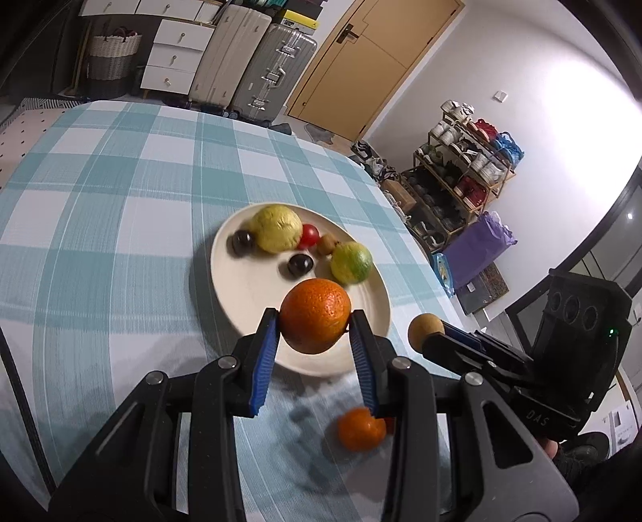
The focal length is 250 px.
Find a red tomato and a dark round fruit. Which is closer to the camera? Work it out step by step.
Red tomato: at (311, 234), depth ~ 27.7 cm
Dark round fruit: at (299, 263), depth ~ 24.5 cm
Comparison: 24.5 < 27.7
Answer: dark round fruit
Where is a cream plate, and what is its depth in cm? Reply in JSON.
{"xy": [252, 283], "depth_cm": 22.5}
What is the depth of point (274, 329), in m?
0.112
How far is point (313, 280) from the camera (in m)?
0.125
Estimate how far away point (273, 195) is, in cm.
33.7
